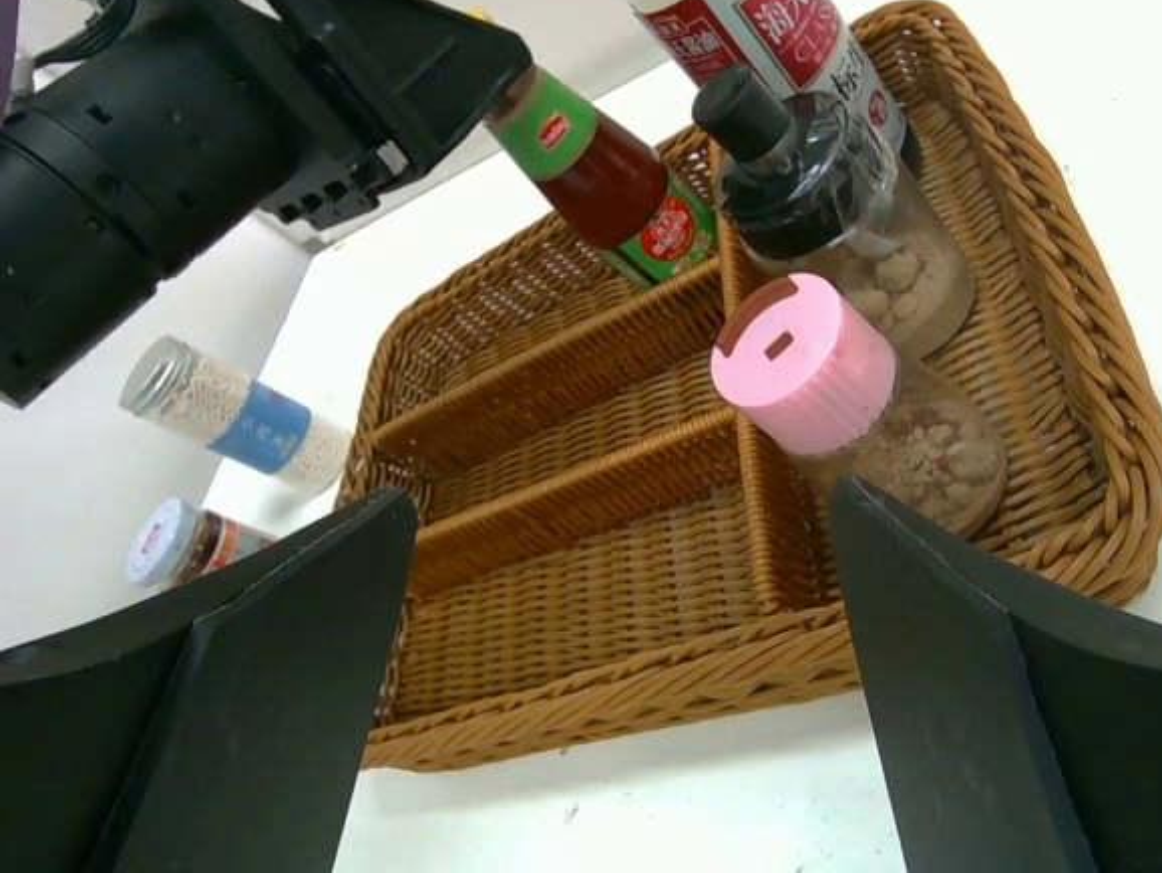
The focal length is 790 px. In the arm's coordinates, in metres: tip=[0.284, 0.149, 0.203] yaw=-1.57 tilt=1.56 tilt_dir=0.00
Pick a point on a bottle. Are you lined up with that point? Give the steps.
Bottle: pixel (801, 365)
Going straight down, the gripper lands at: (962, 726)
Error right in the picture ≈ 0.015 m, ignoring height (the point only appears left of the landing spot because of the viewpoint)
Error up in the picture ≈ 0.068 m
Picture right, in the arm's axes = (cos(yaw), sin(yaw)) = (cos(-1.57), sin(-1.57)) = (0.001, -1.000)
Picture up, in the arm's axes = (-sin(yaw), cos(yaw)) = (1.000, 0.001)
Move = error right × picture right + error up × picture up = 0.015 × (0.001, -1.000) + 0.068 × (1.000, 0.001) = (0.068, -0.015) m
New position = tip + move = (0.284, 0.149) + (0.068, -0.015) = (0.352, 0.134) m
Length of the move = √(0.068² + (-0.015)²) = 0.070 m
Lined up (within 0.02 m)? 0.070 ≥ 0.02, so no
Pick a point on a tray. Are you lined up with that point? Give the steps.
Tray: pixel (624, 562)
Going straight down, the gripper lands at: (962, 726)
Error right in the picture ≈ -0.134 m
Error up in the picture ≈ 0.099 m
Picture right, in the arm's axes = (cos(yaw), sin(yaw)) = (cos(-1.57), sin(-1.57)) = (0.001, -1.000)
Picture up, in the arm's axes = (-sin(yaw), cos(yaw)) = (1.000, 0.001)
Move = error right × picture right + error up × picture up = -0.134 × (0.001, -1.000) + 0.099 × (1.000, 0.001) = (0.099, 0.134) m
New position = tip + move = (0.284, 0.149) + (0.099, 0.134) = (0.383, 0.283) m
Length of the move = √(0.099² + 0.134²) = 0.167 m
Lined up (within 0.02 m)? 0.167 ≥ 0.02, so no
